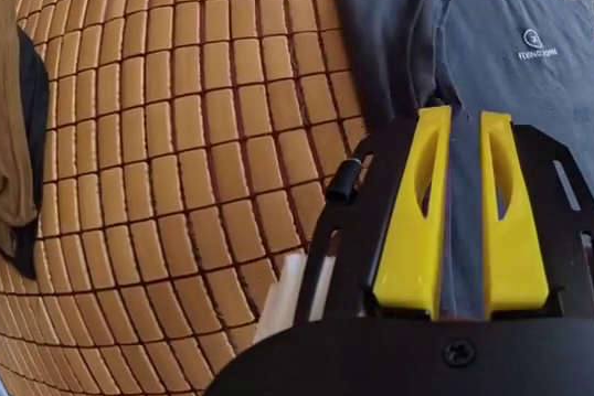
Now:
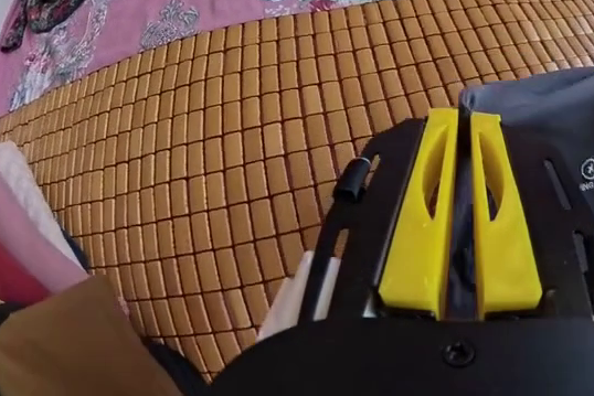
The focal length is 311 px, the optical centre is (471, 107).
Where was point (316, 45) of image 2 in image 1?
out of view
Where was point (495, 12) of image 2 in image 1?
out of view
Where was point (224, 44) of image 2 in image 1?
out of view
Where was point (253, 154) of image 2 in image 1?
out of view
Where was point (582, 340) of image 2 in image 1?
on the gripper
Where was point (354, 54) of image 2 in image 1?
out of view
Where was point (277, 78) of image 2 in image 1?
out of view
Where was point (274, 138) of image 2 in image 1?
out of view
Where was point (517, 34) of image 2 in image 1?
out of view
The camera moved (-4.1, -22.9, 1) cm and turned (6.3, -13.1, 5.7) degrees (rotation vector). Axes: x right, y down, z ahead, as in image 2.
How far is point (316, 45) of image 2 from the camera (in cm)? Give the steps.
Same point in image 1: out of view, so can't triangulate
Depth ≈ 35.9 cm
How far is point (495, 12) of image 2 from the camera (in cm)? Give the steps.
Same point in image 1: out of view, so can't triangulate
Depth ≈ 45.6 cm
